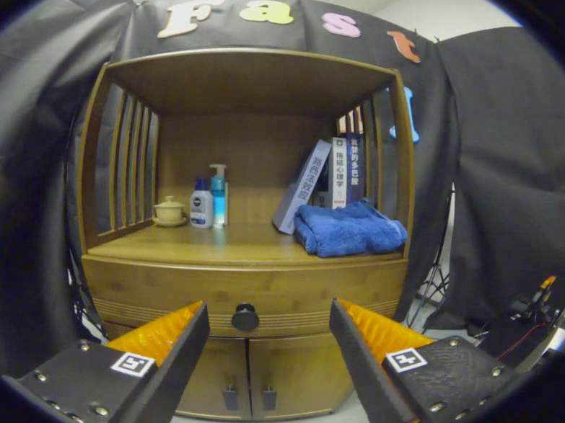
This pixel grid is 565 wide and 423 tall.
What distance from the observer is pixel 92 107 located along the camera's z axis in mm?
259

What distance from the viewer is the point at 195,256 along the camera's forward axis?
335 mm

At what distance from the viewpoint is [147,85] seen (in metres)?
0.374

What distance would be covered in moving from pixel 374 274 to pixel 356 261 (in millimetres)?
41

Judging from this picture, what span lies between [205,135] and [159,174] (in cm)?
19.3

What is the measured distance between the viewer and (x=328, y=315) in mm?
340

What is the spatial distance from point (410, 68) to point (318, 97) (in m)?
0.783

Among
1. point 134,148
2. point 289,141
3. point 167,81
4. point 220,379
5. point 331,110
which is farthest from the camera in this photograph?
point 289,141

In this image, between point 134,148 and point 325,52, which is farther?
point 325,52

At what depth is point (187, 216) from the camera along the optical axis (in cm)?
64.3

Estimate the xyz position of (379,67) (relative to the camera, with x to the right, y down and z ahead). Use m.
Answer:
(0.188, -0.313, 0.338)

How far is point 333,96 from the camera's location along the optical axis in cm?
50.0

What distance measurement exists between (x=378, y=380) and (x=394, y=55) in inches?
50.97

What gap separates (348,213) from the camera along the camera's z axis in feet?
1.479

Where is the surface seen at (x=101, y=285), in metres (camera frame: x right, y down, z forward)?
(-0.290, 0.137, 0.279)

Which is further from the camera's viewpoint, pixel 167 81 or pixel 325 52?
pixel 325 52

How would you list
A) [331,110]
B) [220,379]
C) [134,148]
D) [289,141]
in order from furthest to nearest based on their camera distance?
[289,141] → [331,110] → [134,148] → [220,379]

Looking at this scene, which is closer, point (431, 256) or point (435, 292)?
point (431, 256)

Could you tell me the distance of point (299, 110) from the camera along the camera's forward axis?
0.621 meters

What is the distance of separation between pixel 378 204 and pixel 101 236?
54.1cm

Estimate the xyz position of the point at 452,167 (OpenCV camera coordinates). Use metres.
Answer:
(0.810, -0.244, 0.895)

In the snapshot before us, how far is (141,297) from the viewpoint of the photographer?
11.56 inches

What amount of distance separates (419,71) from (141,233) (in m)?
1.379
